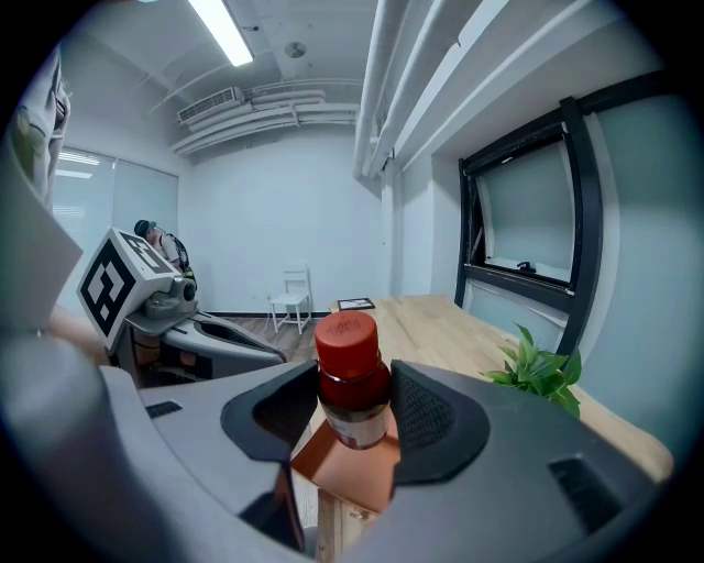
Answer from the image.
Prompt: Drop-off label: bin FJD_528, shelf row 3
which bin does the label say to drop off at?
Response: The label says bin FJD_528.

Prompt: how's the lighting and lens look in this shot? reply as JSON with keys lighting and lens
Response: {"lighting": "bright indoor, ceiling light on", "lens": "wide fisheye with dark corners"}

Prompt: Say the depth of the point at (x=316, y=232).
Response: 2.2m

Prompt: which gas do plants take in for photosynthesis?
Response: Carbon dioxide

Prompt: In the actual world, the red cap at (x=347, y=333) is how far from the point at (x=316, y=232)?
Response: 2.3m

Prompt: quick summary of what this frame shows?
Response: A gripper holds a small red-capped bottle over a light wood table in a white room, with a plant by the window, a white chair at the back and a person and a second device with a marker cube on the left.

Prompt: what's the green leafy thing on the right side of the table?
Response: It's a plant with green leaves.

